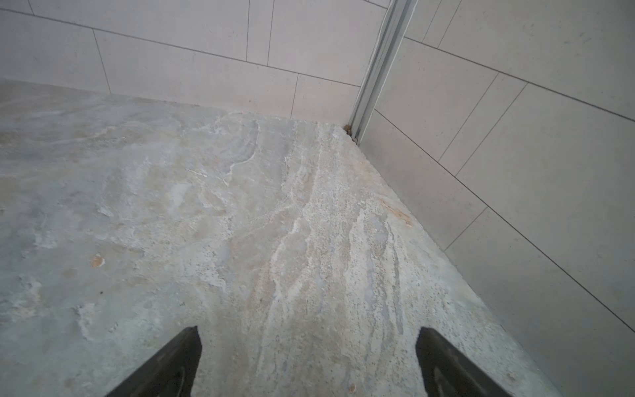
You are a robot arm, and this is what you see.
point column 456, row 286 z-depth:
24 centimetres.
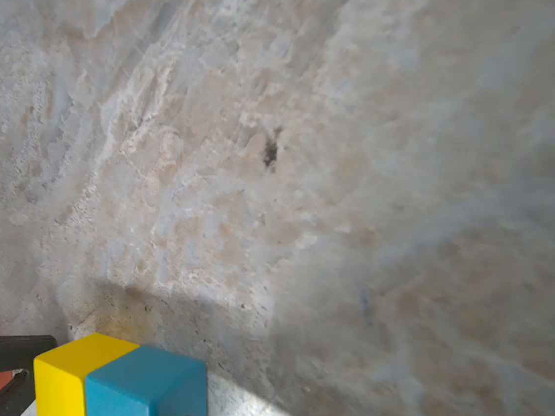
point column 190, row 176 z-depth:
11 centimetres.
